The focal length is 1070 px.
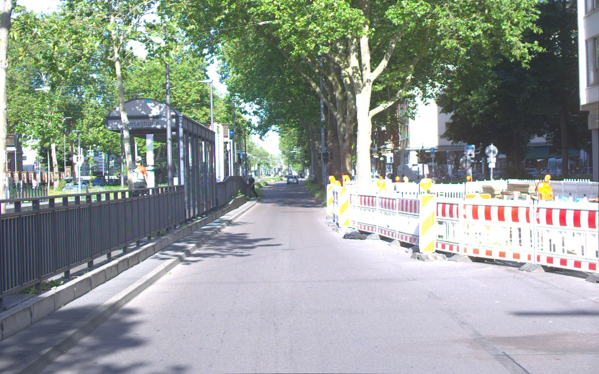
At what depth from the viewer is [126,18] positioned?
20433 millimetres

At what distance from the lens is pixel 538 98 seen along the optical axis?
193 ft

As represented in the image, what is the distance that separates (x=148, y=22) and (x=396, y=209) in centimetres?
706

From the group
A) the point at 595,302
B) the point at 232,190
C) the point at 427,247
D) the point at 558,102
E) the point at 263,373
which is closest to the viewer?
the point at 263,373

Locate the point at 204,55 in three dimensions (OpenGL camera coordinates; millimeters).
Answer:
(-4781, 6488, -54849)

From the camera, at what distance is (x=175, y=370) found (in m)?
8.25

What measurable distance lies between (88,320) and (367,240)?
14563 mm

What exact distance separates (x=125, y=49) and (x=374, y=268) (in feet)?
23.7

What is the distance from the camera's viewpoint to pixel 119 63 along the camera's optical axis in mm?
22861

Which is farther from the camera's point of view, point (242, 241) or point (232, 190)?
point (232, 190)

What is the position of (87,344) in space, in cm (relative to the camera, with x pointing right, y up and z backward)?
(-186, -142, -948)

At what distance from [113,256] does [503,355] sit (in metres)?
7.88

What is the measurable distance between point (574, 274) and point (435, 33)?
31.6m

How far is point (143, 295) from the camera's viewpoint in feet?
42.4

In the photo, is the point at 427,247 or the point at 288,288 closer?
the point at 288,288

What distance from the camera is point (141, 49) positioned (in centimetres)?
2279

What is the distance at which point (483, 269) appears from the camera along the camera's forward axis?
55.4 ft

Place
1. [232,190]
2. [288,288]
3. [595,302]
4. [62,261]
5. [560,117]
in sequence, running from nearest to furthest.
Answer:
[62,261], [595,302], [288,288], [232,190], [560,117]

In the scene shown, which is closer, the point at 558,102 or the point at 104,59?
the point at 104,59

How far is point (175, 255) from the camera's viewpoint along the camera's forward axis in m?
18.3

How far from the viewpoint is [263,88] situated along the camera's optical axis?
259ft

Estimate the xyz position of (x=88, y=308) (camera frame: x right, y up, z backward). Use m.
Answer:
(-2.19, -1.31, -11.19)

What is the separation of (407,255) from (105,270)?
7.83 meters
